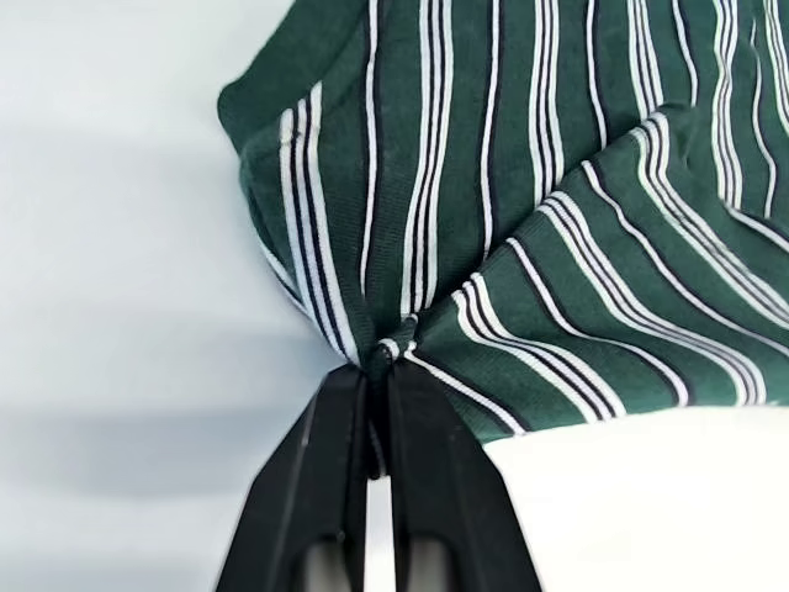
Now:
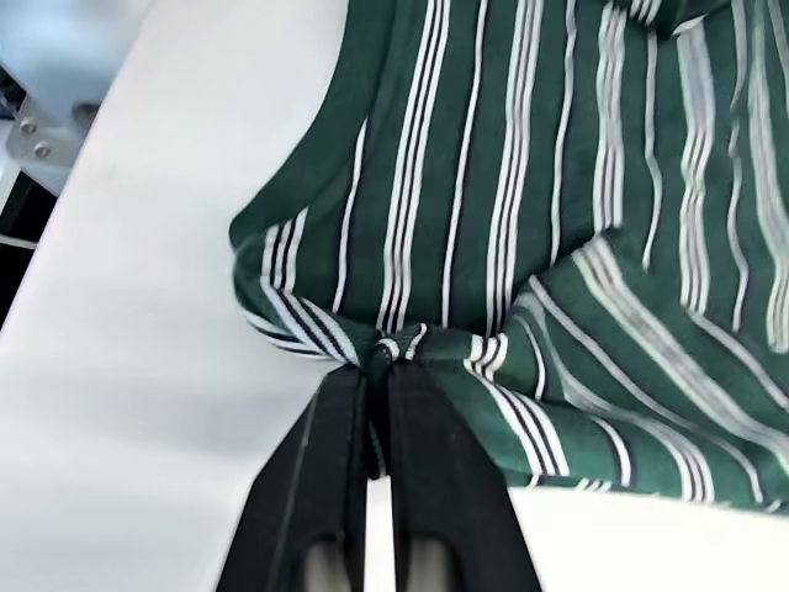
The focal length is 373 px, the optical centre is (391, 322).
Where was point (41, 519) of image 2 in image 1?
out of view
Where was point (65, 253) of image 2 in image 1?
out of view
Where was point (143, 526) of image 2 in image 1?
[47, 552]
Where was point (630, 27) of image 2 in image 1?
out of view
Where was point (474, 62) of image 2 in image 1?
out of view
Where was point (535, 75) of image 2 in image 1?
out of view
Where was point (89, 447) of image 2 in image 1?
out of view
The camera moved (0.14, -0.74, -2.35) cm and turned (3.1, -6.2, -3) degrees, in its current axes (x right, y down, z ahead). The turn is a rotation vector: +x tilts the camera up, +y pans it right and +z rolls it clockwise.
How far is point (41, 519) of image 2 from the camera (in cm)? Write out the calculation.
Same point in image 1: out of view, so can't triangulate
Estimated depth ~ 11.6 cm
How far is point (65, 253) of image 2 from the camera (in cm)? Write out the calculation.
Same point in image 1: out of view, so can't triangulate
Estimated depth ~ 13.1 cm
